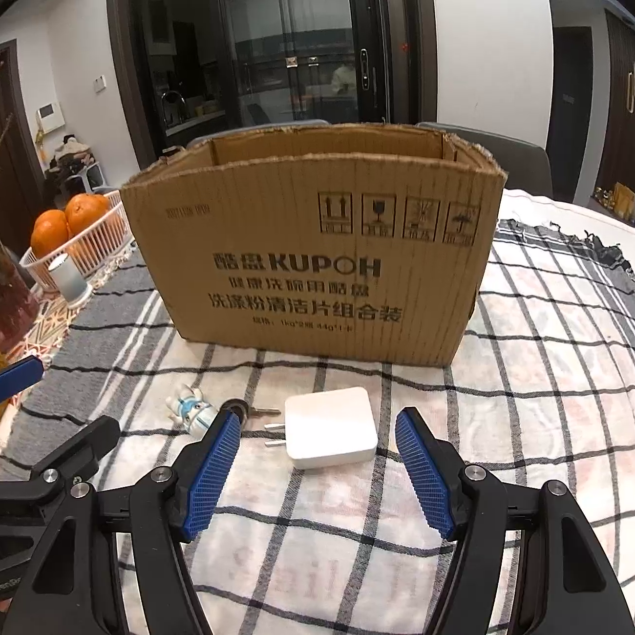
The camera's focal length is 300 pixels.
Estimate the camera-relative 3D coordinates of the key. Units: cm. Axes: x right, y forward, z up. -4.1, 21.0, -5.6
Report the vector from the camera to the small blue-and-white figurine keychain as three numbers in cm, with axes x right, y forward, z up. -8.5, 18.7, -5.0
camera frame is x right, y forward, z up. where is the white plug charger, in cm? 0.8, 17.2, -5.9
